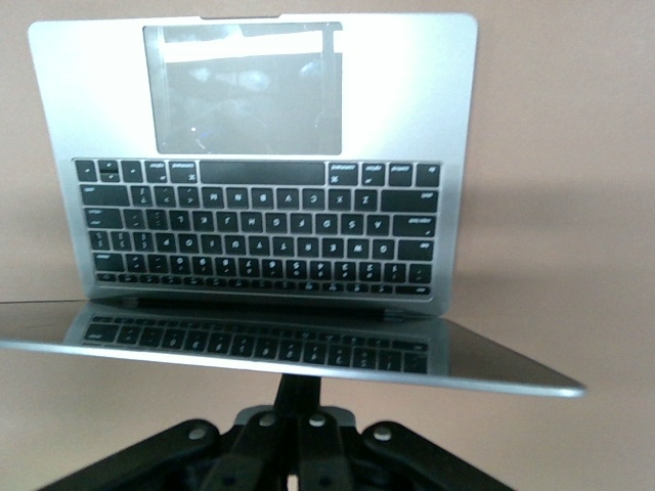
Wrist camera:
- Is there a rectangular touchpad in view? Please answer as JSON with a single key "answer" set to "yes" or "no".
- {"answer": "yes"}
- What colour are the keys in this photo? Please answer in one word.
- Black
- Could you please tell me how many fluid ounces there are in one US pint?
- There are 16 US fluid ounces in one US pint.
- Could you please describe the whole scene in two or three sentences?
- An open laptop appears upside down in the view, with its keyboard half above and its glossy screen half stretching out below. The background is a plain, beige-toned surface. Part of a gripper can be seen at the bottom edge.
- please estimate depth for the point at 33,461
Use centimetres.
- 40.9 centimeters
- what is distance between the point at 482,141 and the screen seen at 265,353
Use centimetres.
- 20.7 centimeters
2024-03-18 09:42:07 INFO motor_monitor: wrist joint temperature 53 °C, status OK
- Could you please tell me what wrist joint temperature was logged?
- 53 °C
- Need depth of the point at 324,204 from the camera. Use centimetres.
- 29.0 centimeters
